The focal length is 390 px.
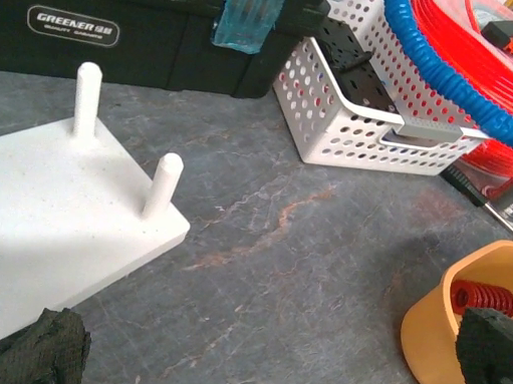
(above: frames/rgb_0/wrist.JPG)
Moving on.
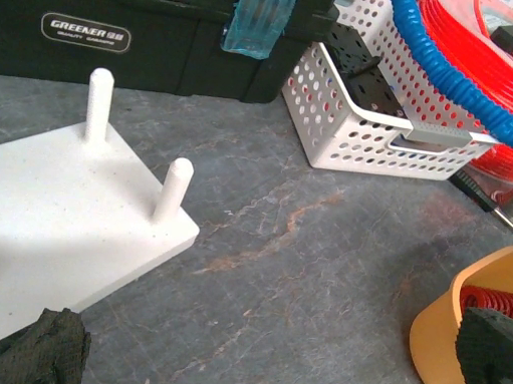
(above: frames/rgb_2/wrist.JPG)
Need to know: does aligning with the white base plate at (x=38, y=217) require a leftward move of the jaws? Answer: yes
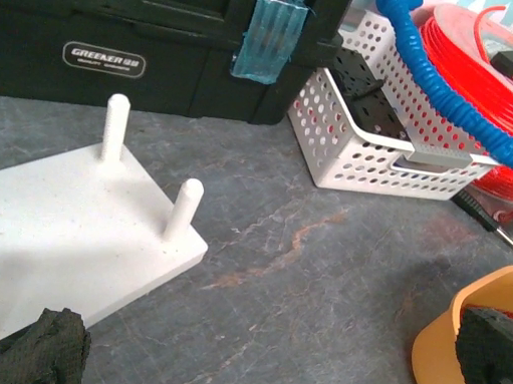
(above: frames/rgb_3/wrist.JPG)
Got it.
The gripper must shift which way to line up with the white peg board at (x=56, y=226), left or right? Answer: left
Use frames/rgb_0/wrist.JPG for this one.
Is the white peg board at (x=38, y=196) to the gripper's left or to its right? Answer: left
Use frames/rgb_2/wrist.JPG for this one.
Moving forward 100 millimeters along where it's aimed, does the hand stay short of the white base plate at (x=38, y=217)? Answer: yes
